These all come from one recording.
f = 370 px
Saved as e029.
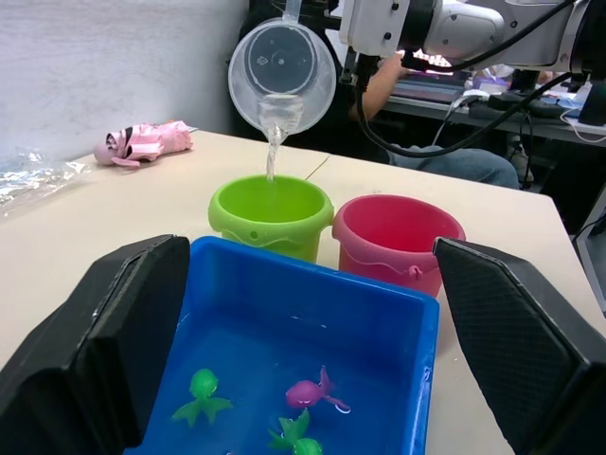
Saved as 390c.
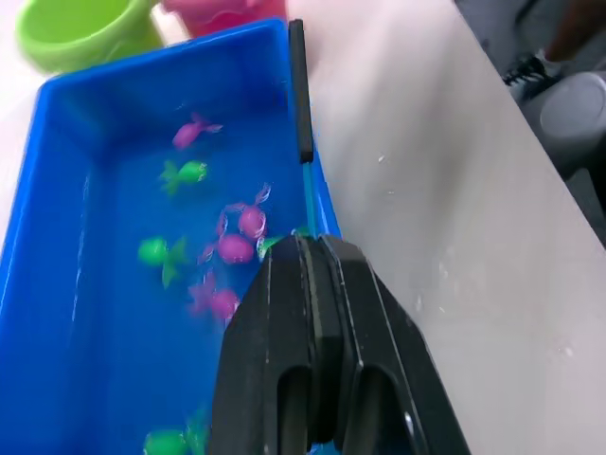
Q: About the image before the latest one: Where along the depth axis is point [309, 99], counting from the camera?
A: around 13.3 in
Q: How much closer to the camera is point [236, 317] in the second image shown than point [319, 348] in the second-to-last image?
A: 9.5 in
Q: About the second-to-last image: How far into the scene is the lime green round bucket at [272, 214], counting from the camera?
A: around 15.9 in
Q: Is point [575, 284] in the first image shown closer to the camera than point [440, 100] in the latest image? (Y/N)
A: N
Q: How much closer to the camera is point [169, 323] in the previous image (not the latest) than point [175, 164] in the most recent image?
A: 8.1 in
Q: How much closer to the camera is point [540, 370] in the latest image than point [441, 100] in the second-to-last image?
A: 35.8 in
